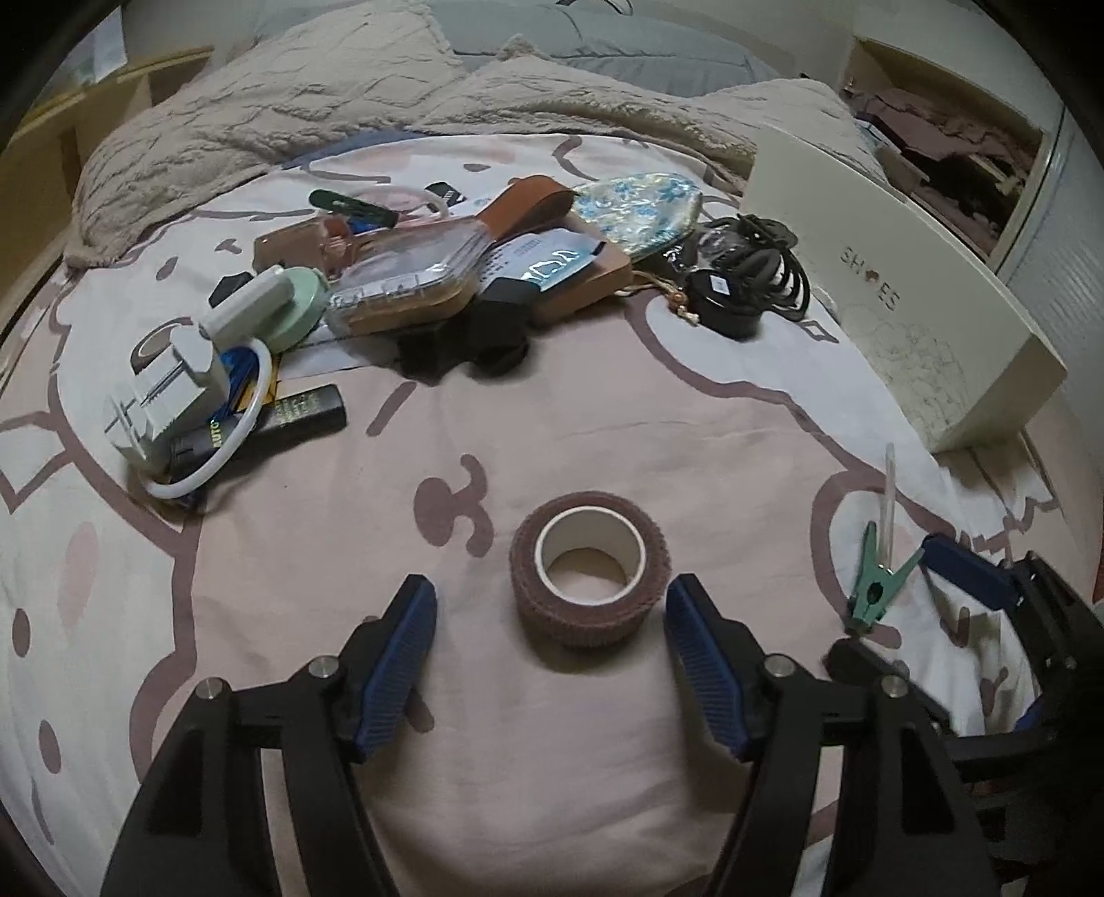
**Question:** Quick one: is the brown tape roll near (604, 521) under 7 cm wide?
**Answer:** Yes

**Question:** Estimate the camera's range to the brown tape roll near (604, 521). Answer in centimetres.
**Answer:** 11.9

